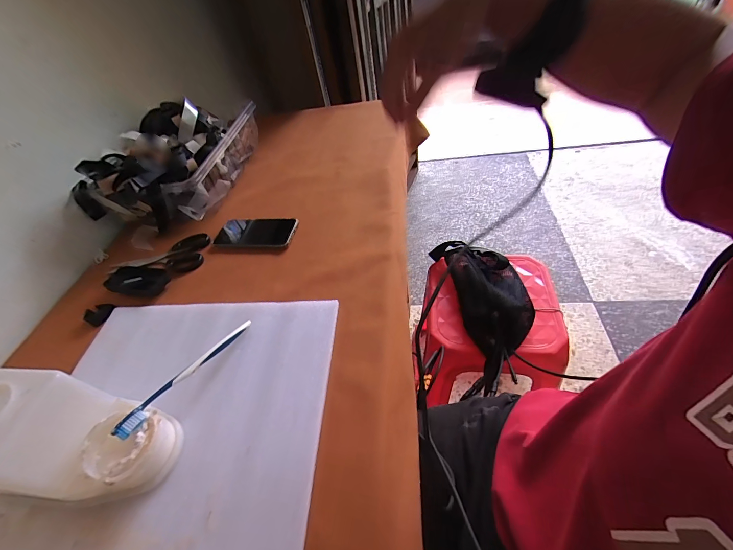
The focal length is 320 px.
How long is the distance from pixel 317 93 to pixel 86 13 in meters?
0.555

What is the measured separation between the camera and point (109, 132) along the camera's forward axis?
2.122 feet

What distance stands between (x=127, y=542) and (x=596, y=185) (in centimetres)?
180.6

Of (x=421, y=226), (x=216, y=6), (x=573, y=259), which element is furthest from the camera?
(x=421, y=226)

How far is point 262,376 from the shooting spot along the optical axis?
0.406 m

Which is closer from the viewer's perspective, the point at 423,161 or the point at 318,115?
the point at 318,115

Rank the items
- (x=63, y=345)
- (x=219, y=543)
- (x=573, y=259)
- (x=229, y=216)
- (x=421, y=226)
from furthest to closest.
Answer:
(x=421, y=226)
(x=573, y=259)
(x=229, y=216)
(x=63, y=345)
(x=219, y=543)

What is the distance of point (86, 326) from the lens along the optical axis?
1.673 ft

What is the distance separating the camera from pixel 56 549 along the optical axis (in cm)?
30.9

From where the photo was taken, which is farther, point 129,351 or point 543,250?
point 543,250

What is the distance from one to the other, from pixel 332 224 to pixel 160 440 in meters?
0.413

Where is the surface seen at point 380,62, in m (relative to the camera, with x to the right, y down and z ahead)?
(0.039, -0.602, 0.907)

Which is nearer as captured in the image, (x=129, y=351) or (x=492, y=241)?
(x=129, y=351)

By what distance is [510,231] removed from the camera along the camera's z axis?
1367mm

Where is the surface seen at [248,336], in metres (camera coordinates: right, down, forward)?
(-0.167, 0.087, 0.451)

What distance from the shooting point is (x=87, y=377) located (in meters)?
0.420

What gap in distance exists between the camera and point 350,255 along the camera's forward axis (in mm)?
546

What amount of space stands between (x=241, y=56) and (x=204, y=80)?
1.071 feet

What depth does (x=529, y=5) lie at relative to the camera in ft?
1.028

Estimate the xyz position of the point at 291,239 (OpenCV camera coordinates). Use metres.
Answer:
(-0.136, -0.065, 0.584)

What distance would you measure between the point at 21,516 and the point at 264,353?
282 millimetres

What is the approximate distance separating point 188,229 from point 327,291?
355 millimetres

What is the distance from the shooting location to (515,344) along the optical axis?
62.0 cm
